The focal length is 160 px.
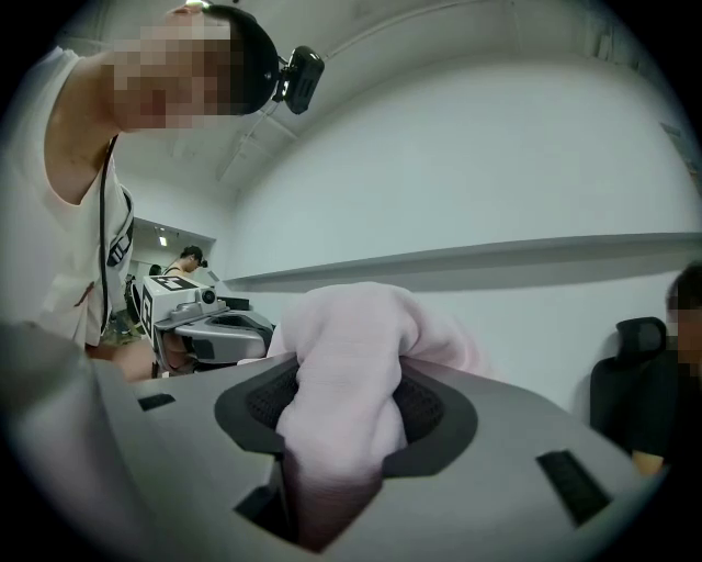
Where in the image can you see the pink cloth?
[340,434]

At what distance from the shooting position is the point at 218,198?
2.239 metres

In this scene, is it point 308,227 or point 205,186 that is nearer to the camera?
point 308,227

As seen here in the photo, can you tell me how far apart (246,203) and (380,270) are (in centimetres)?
229.0

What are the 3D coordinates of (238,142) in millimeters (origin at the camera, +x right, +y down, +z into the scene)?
(-1525, -1865, 1678)

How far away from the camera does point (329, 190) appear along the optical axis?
1035 mm

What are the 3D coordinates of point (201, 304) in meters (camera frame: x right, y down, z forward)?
(-0.180, 0.035, 0.163)

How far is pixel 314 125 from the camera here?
4.574ft

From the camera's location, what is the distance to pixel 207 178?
2.044 metres

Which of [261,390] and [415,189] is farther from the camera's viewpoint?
[415,189]

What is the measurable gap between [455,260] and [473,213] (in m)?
0.232

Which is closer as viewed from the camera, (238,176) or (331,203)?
(331,203)

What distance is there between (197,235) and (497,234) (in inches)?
130.95

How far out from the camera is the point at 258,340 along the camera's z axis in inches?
4.91

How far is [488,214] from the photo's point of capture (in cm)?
49.5

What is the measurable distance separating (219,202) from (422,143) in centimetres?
305.1

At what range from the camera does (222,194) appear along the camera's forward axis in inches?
89.63

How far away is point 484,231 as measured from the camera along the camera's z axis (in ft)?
1.641
